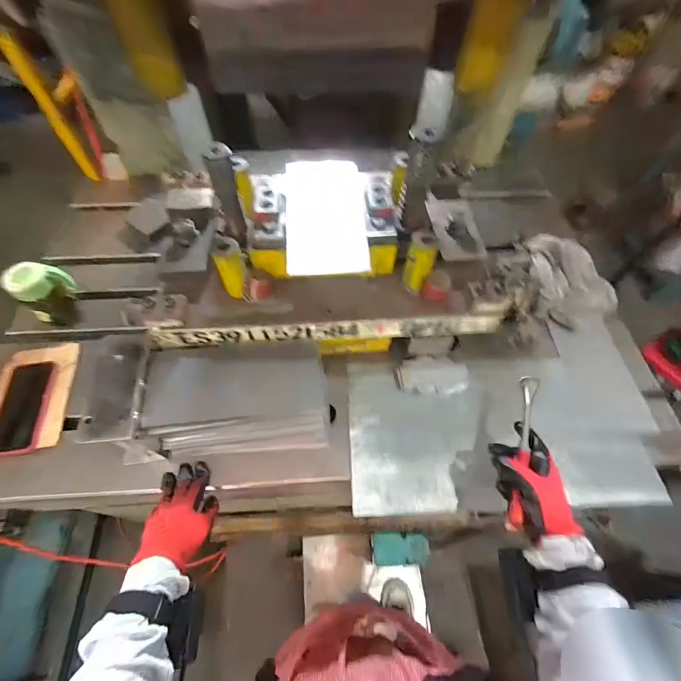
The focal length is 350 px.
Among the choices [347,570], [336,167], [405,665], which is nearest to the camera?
[405,665]

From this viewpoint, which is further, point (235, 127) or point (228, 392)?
point (235, 127)

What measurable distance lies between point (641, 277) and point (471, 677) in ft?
7.936

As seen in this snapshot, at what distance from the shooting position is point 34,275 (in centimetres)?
61.4

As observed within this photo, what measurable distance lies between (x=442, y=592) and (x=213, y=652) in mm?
792

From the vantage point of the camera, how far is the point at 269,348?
2.125ft

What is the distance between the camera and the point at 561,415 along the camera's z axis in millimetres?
645

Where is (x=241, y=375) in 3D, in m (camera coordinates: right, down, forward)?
(-0.177, 0.062, 0.630)

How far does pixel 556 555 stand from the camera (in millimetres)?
384

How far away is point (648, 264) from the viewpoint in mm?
2006

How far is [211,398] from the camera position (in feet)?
1.974

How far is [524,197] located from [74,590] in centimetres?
202.8

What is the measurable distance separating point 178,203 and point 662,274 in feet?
8.413

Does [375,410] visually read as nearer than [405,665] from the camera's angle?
No

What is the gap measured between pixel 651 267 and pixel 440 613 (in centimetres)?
214.6

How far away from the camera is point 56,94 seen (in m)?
0.939

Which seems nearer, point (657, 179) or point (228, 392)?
point (228, 392)

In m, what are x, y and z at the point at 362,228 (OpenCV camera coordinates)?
(0.035, -0.179, 0.565)

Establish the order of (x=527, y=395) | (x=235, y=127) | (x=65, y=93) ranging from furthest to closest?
(x=235, y=127), (x=65, y=93), (x=527, y=395)

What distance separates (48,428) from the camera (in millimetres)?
598

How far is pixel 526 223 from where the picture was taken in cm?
101.9

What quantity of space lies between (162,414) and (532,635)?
55.4 cm

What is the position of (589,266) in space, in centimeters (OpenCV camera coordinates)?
(52.0, -15.4, 73.5)
